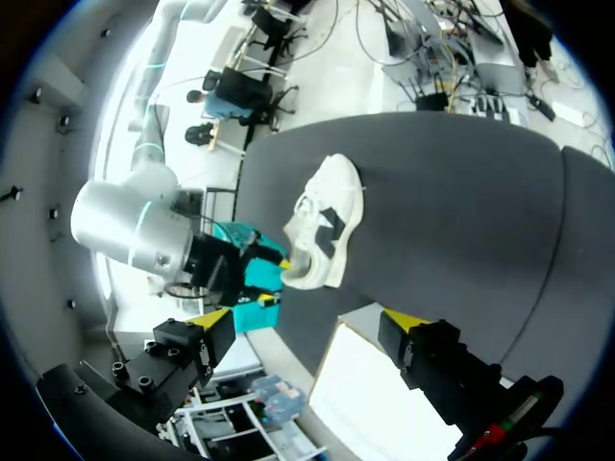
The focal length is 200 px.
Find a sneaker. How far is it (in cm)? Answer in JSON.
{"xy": [328, 213], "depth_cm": 38.1}
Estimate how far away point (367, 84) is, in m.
1.190
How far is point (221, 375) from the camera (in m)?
2.243
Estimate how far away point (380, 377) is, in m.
0.226
